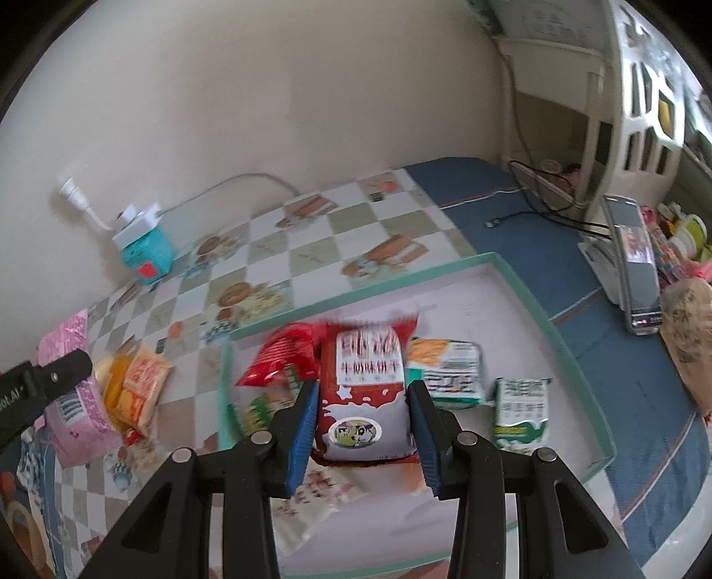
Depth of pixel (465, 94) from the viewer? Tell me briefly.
In camera coordinates, pixel (465, 94) has a depth of 15 inches.

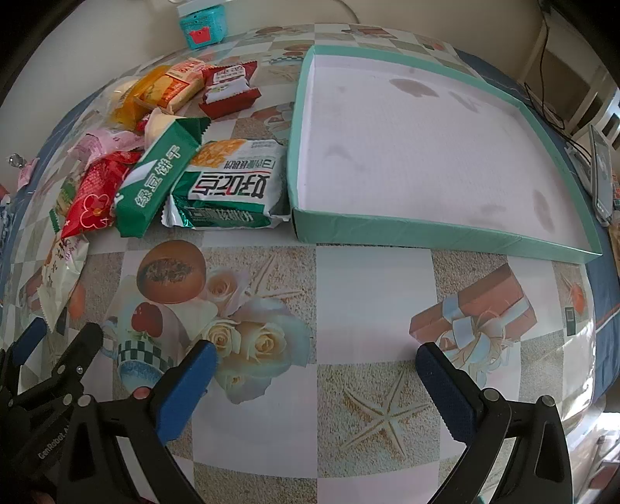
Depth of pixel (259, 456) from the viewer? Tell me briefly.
In camera coordinates, pixel (259, 456) has a depth of 4 inches.

